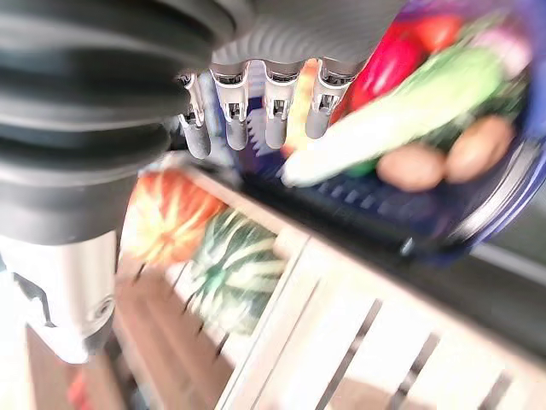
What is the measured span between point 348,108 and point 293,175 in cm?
14.7

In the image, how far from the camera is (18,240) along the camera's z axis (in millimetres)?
58

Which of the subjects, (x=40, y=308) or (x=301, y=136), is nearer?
(x=40, y=308)

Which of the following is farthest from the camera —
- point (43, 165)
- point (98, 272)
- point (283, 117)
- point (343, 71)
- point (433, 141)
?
point (433, 141)

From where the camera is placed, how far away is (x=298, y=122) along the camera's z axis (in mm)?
481

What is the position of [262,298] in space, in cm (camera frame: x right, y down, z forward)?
(0.3, 12.0, 40.1)

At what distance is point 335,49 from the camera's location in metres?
0.079

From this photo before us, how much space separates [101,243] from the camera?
6.6 cm

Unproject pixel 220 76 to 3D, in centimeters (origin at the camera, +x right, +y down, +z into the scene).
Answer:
(-1.9, -6.6, 12.7)

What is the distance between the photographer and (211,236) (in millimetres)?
498

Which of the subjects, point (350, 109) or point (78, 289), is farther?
point (350, 109)

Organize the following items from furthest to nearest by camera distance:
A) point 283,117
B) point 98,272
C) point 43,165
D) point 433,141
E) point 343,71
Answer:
point 433,141 > point 283,117 > point 343,71 > point 98,272 > point 43,165

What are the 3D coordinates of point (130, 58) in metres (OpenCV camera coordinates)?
(-0.022, -0.027, 0.047)

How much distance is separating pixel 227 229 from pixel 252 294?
126 mm

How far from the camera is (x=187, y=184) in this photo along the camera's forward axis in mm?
566

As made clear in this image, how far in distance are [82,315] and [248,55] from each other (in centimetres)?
8.4

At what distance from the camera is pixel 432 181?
1.340 feet

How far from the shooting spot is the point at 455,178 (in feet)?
1.270

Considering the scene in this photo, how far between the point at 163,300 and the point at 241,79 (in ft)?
2.389

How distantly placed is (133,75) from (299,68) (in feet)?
0.283

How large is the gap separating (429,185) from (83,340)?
0.466 metres

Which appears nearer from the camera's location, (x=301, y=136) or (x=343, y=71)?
(x=343, y=71)

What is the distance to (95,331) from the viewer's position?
0.076m
